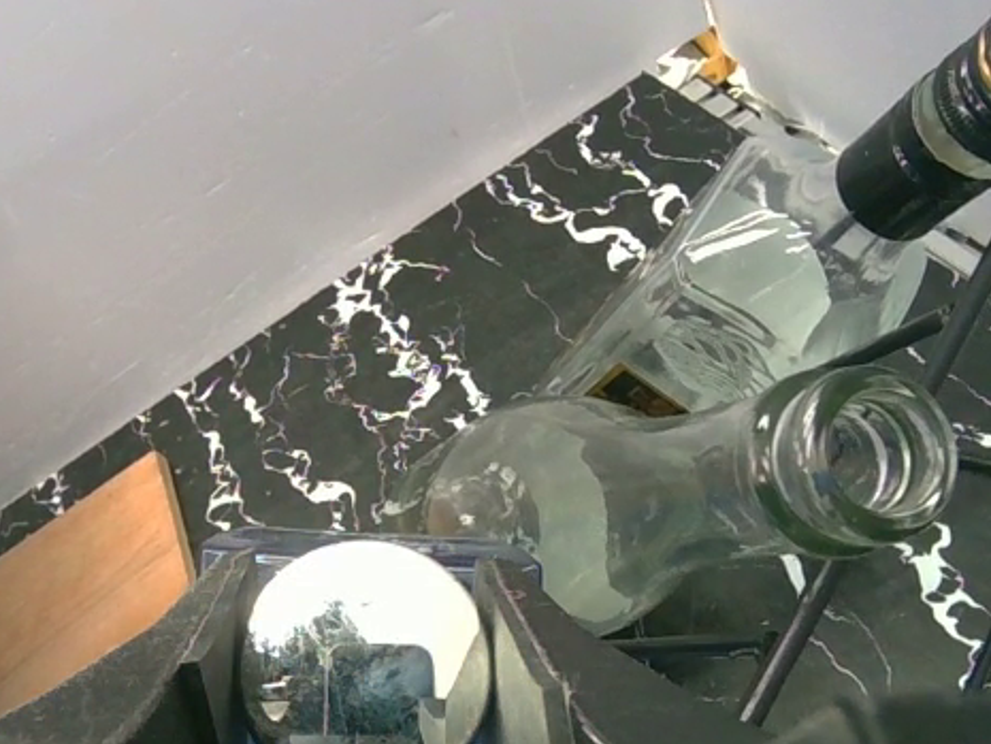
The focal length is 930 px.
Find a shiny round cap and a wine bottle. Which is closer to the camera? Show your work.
Shiny round cap: at (365, 683), depth ≈ 11.9 cm
Wine bottle: at (778, 278), depth ≈ 25.5 cm
Comparison: 11.9 < 25.5
Answer: shiny round cap
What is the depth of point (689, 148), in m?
0.557
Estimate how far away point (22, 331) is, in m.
0.615
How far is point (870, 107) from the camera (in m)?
0.490
